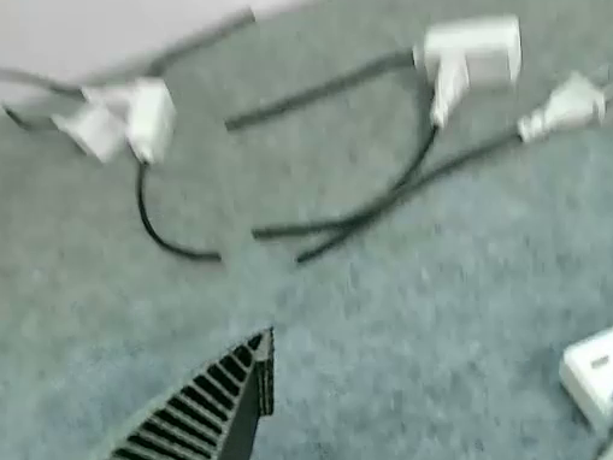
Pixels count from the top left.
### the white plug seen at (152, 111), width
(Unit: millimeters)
33

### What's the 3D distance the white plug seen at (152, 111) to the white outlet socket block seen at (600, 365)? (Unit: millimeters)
301

